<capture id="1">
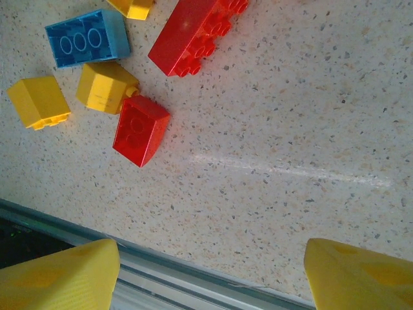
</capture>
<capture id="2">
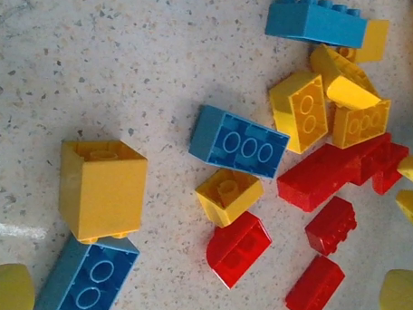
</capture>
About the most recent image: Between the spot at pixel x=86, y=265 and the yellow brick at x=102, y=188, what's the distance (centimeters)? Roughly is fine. 5 cm.
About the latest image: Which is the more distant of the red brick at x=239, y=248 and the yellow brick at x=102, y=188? The red brick.
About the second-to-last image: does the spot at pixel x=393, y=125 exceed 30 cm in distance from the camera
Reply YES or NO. NO.
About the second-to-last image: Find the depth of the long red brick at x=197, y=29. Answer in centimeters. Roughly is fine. 14 cm.
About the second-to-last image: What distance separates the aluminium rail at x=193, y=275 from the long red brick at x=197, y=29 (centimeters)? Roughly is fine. 24 cm.
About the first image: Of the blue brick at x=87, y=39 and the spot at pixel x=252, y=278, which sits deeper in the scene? The spot at pixel x=252, y=278.
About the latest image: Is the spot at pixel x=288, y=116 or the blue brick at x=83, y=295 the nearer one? The blue brick at x=83, y=295.
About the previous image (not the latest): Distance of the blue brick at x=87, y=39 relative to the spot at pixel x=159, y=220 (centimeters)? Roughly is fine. 17 cm.
